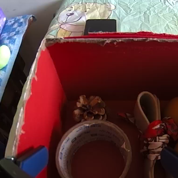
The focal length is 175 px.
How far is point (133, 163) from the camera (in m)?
0.225
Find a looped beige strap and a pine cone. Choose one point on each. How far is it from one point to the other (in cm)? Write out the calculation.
Looped beige strap: pixel (147, 109), depth: about 22.8 cm
Pine cone: pixel (90, 107), depth: about 22.8 cm
Gap in the image plane: about 7.6 cm
Depth gap = 22.8 - 22.8 = 0.0 cm
Total distance = sqrt(gap in the image plane^2 + depth gap^2) = sqrt(7.6^2 + 0.0^2) = 7.6 cm
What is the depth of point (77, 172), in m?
0.225
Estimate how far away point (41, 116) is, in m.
0.169
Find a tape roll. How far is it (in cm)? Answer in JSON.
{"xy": [93, 156], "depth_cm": 23.7}
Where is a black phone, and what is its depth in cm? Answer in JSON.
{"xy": [100, 25], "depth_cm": 37.4}
